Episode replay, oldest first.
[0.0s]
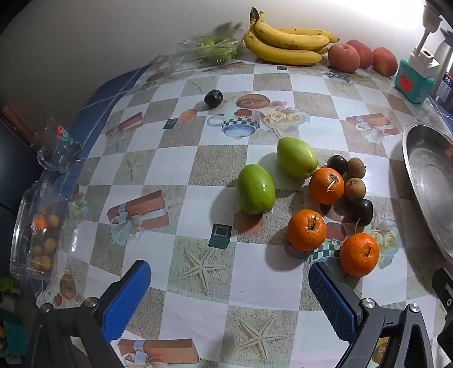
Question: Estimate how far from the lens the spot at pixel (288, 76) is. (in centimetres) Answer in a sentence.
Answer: The camera sees the spot at pixel (288, 76) at a depth of 30.6 cm.

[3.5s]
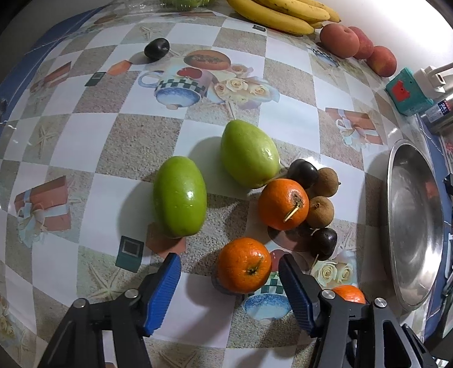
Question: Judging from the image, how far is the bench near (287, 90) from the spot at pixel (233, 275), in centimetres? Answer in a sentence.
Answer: A straight line from the bench near (287, 90) to the spot at pixel (233, 275) would be 19.4 cm long.

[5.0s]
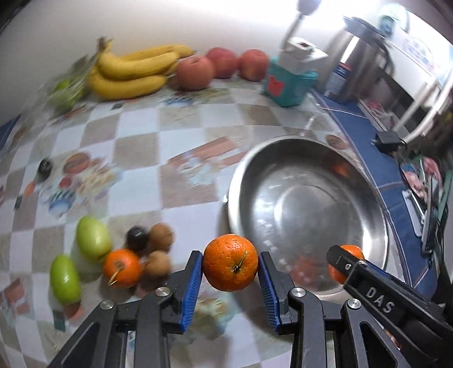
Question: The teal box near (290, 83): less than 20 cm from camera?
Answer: No.

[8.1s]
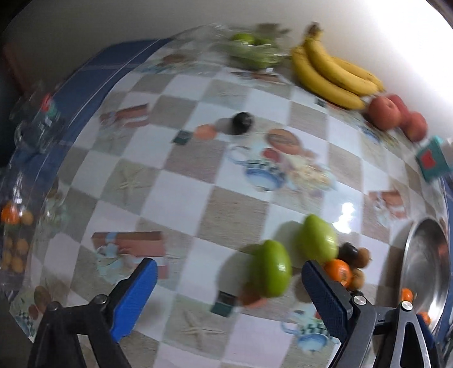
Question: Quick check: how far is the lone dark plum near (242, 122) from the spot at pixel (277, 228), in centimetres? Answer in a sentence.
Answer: The spot at pixel (277, 228) lies at a distance from the lone dark plum near (242, 122) of about 13.5 cm.

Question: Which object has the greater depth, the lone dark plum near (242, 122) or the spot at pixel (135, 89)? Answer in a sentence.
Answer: Comparing the lone dark plum near (242, 122) with the spot at pixel (135, 89), the object at greater depth is the spot at pixel (135, 89).

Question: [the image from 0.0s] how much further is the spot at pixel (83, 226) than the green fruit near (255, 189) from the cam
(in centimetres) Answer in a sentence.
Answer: Compared with the green fruit near (255, 189), the spot at pixel (83, 226) is farther from the lens by 6.3 cm.

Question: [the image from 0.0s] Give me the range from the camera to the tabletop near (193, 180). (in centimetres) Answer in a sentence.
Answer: The camera sees the tabletop near (193, 180) at a depth of 22.9 cm.

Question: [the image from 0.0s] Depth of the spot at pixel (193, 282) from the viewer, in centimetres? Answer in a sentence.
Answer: The picture puts the spot at pixel (193, 282) at a depth of 16.8 cm.

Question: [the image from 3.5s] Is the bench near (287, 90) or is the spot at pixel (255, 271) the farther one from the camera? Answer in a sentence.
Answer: Looking at the bench near (287, 90) and the spot at pixel (255, 271), the one further back is the bench near (287, 90).

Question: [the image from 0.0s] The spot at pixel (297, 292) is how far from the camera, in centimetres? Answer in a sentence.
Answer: Measured from the camera, the spot at pixel (297, 292) is 14.5 cm away.

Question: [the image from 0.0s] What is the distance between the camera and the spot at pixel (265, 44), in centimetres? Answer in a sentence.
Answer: From the lens, the spot at pixel (265, 44) is about 32.4 cm away.

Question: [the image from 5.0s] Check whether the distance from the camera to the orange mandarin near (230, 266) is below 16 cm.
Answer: Yes.

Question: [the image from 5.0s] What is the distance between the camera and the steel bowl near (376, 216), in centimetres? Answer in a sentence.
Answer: The steel bowl near (376, 216) lies at roughly 21.8 cm from the camera.

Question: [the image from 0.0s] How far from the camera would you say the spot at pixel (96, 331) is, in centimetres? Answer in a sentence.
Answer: Seen from the camera, the spot at pixel (96, 331) lies at a depth of 4.1 cm.

